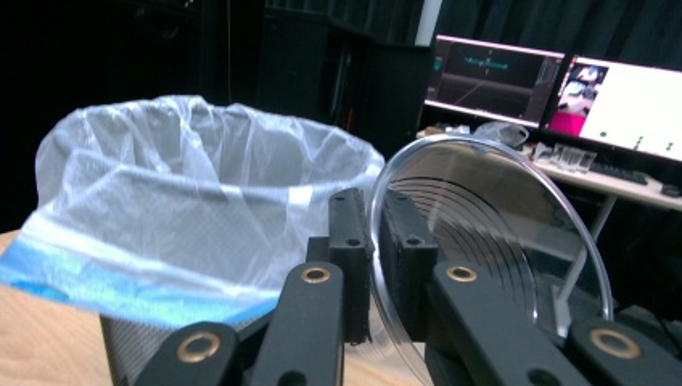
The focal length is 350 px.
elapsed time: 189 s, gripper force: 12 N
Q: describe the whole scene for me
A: A black two-finger gripper is holding a clear, round, rimmed piece upright beside a bin with a plastic liner that has a blue band, on a wooden surface. Behind it on the right is a white desk with two lit monitors, a keyboard and some clear items. The rest of the background is dark, with black panels and curtains.
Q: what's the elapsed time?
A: 189 s
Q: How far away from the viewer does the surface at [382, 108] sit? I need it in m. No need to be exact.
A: Seen from the camera, the surface at [382, 108] lies at a depth of 1.9 meters.
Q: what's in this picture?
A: A black gripper holds a clear round lid or dish next to a bin lined with a translucent plastic bag, with monitors on a desk behind.
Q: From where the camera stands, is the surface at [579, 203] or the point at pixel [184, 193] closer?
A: For the surface at [579, 203] versus the point at pixel [184, 193], closer to the camera is the point at pixel [184, 193].
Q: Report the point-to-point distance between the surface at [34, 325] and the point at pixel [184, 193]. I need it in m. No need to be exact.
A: In the real scene, the surface at [34, 325] and the point at pixel [184, 193] are separated by 0.4 meters, point to point.
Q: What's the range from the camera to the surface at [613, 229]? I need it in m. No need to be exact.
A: The surface at [613, 229] lies at roughly 1.6 meters from the camera.
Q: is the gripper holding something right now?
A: Yes, it has a clear round piece pinched between its fingers.
